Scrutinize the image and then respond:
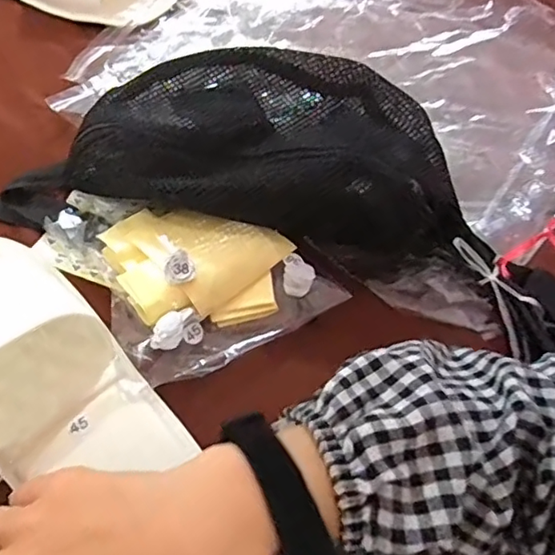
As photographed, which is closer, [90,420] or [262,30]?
[90,420]

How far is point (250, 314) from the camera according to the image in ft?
1.219

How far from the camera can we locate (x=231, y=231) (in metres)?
0.391

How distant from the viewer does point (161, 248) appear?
1.231ft

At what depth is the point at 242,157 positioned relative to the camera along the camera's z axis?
0.400m

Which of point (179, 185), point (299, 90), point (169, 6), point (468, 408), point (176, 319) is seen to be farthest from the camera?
point (169, 6)

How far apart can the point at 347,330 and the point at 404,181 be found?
0.343ft

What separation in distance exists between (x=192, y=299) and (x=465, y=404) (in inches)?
6.31

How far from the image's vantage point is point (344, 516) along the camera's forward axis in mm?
254

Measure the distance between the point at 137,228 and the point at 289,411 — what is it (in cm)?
17.0

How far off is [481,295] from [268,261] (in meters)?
0.140

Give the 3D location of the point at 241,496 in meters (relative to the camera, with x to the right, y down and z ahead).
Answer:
(-0.016, 0.086, 0.236)

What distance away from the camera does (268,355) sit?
365 millimetres

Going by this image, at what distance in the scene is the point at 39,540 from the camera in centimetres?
23.1

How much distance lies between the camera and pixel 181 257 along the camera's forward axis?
1.185ft

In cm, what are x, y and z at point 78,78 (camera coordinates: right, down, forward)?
(-18.5, -18.6, 49.1)

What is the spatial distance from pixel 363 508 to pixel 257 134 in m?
0.253

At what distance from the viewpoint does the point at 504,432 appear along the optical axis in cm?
30.3

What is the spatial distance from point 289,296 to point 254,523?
168 millimetres

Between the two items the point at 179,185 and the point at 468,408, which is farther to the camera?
the point at 179,185

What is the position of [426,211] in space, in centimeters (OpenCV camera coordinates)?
(9.4, -4.5, 39.4)

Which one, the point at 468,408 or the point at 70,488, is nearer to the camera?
the point at 70,488

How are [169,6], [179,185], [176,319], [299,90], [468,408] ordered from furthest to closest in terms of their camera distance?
[169,6] → [299,90] → [179,185] → [176,319] → [468,408]
